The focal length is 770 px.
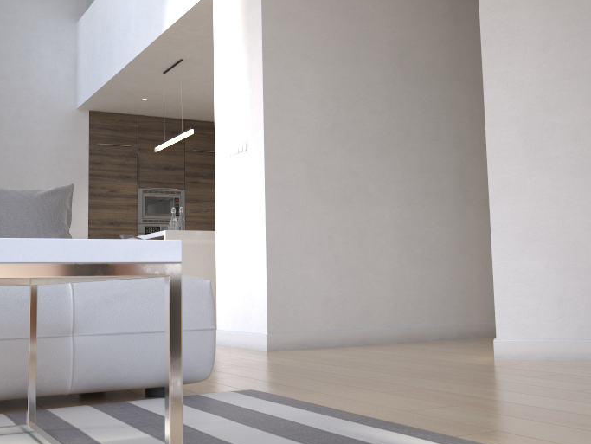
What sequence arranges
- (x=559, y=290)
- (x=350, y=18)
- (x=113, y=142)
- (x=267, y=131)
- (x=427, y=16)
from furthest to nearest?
(x=113, y=142) > (x=427, y=16) > (x=350, y=18) > (x=267, y=131) > (x=559, y=290)

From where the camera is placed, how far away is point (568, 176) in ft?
12.2

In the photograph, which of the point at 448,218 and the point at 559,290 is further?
the point at 448,218

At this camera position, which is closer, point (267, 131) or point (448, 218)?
point (267, 131)

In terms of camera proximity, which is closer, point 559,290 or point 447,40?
point 559,290

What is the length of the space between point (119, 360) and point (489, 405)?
1.19 meters

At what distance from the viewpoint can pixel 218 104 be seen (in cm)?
528

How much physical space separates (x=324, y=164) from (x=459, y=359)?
1.60 metres

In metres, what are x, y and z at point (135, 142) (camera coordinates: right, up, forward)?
(-1.94, 0.97, 9.25)

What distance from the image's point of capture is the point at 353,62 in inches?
198

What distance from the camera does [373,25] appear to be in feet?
16.9

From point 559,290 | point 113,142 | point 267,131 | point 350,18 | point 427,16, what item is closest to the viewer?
point 559,290

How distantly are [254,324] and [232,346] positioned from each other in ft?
1.11

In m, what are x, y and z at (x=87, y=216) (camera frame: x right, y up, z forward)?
(-2.41, 0.06, 8.90)

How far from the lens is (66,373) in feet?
8.04

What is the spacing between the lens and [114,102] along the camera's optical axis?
28.4 ft

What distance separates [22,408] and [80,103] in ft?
22.2

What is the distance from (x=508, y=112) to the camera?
12.6ft

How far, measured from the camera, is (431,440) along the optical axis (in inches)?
70.8

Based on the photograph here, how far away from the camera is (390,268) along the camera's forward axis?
16.6ft

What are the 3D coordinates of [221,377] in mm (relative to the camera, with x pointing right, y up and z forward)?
(-314, -656, 3254)

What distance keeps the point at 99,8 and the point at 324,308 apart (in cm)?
497

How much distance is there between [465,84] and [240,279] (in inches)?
85.2
